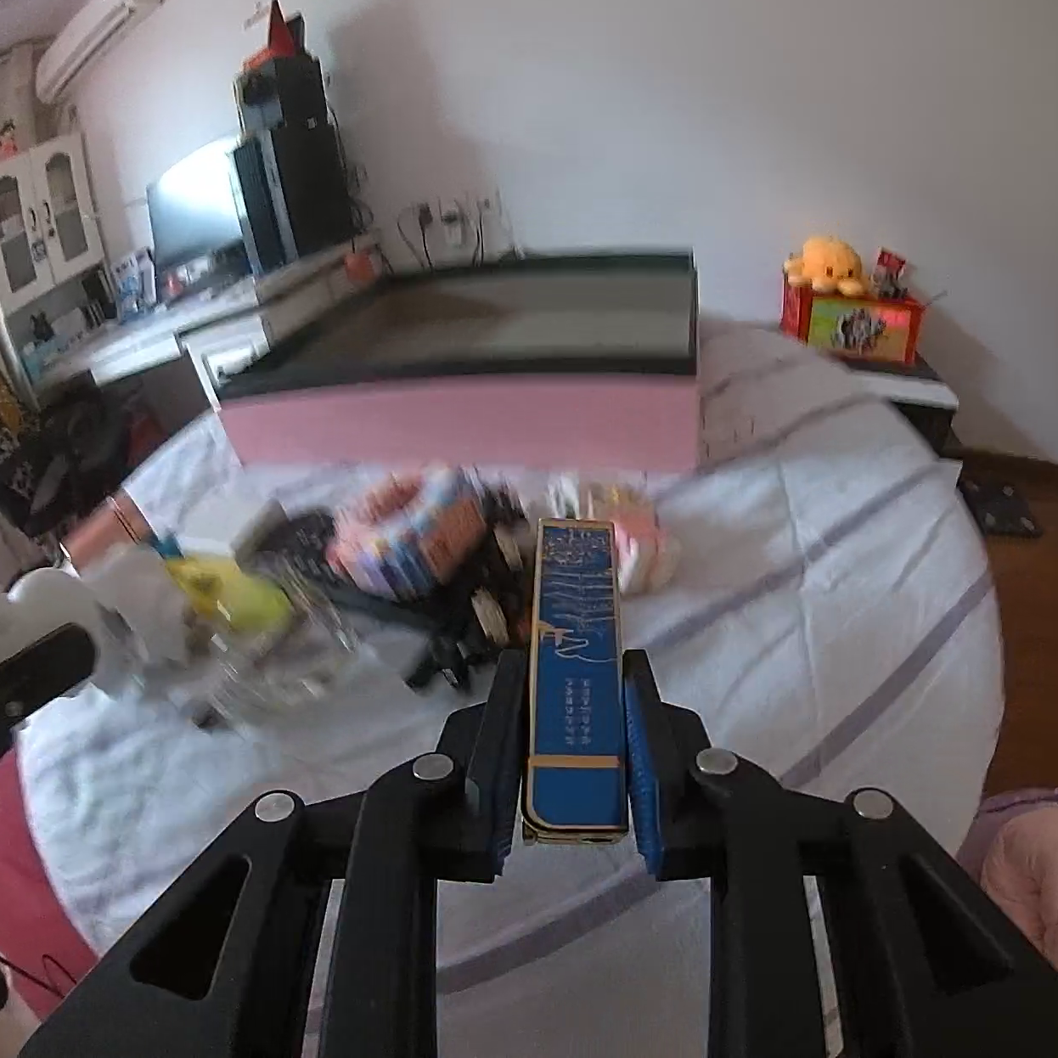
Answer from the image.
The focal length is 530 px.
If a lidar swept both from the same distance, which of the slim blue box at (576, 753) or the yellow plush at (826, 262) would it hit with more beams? the yellow plush
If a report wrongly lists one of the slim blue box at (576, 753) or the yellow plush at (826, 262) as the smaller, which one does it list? the yellow plush
